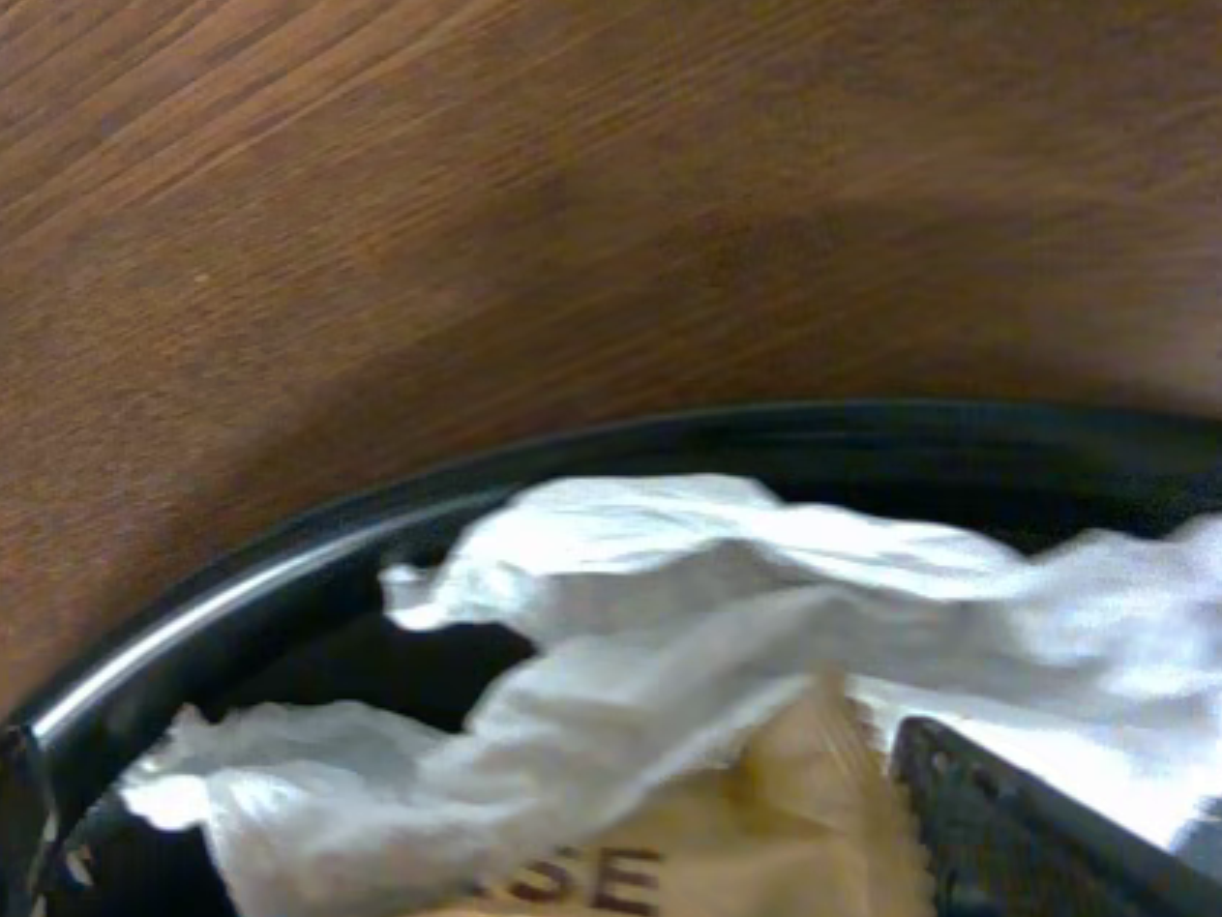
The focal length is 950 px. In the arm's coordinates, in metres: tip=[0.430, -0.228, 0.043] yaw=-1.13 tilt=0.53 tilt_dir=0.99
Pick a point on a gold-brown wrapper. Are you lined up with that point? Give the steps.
Gold-brown wrapper: at (759, 863)
Spot straight below the gripper: (507, 726)
Gap right in the picture ≈ 0.028 m
Gap up in the picture ≈ -0.007 m
Picture right, in the arm's axes = (cos(yaw), sin(yaw)) = (cos(-1.13), sin(-1.13)) = (0.427, -0.904)
Picture up, in the arm's axes = (-sin(yaw), cos(yaw)) = (0.904, 0.427)
Move = gap right × picture right + gap up × picture up = 0.028 × (0.427, -0.904) + (-0.007) × (0.904, 0.427) = (0.006, -0.028) m
Target = tip + move = (0.430, -0.228) + (0.006, -0.028) = (0.436, -0.256) m
Distance to move = √(0.006² + (-0.028)²) = 0.029 m
Lined up (within 0.02 m)? 0.029 ≥ 0.02, so no
